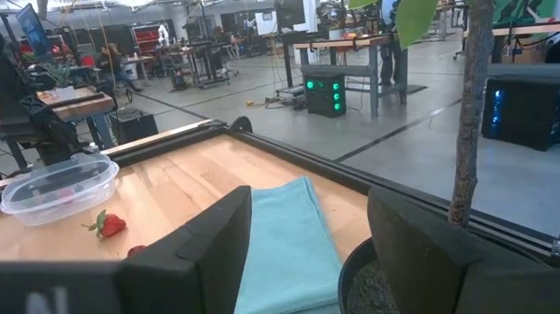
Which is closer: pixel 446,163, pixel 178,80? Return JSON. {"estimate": "pixel 446,163"}
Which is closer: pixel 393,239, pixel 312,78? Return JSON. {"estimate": "pixel 393,239"}
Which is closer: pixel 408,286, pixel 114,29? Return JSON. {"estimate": "pixel 408,286"}
